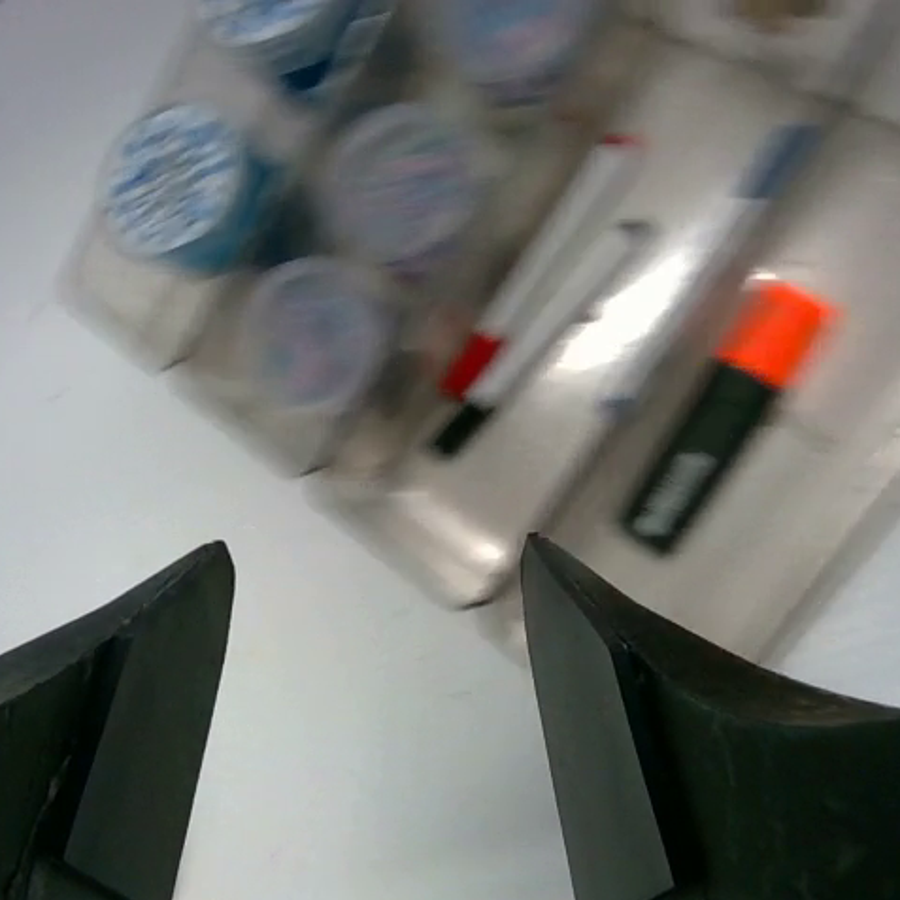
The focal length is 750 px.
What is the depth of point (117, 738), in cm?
9.1
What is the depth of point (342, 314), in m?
0.278
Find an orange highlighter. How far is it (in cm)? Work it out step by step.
Position in the image: (768, 344)
Edge pixels: (643, 544), (801, 292)
Size in pixels = √((801 − 643)² + (544 − 292)²) = 297 px
Real size ≈ 10.1 cm
Depth = focal length × real size ÷ size in pixels = 750 × 10.1 ÷ 297 = 25.5 cm
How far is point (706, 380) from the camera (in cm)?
26.1
